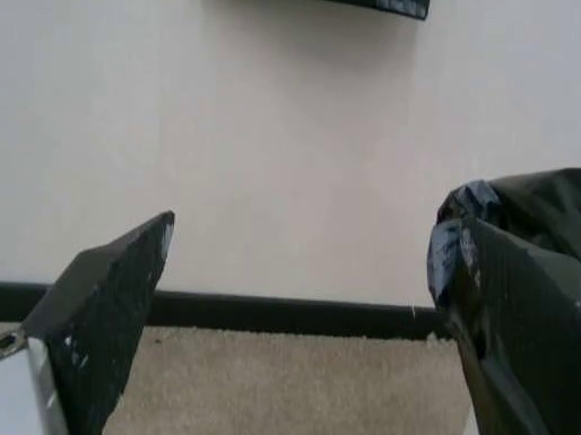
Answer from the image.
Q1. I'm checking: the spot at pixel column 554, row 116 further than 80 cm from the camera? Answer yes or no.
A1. No.

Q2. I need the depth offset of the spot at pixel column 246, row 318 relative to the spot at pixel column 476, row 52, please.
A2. ~8.3 cm.

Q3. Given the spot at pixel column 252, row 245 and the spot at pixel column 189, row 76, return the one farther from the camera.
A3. The spot at pixel column 252, row 245.

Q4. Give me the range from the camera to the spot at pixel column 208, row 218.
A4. ~57.5 cm.

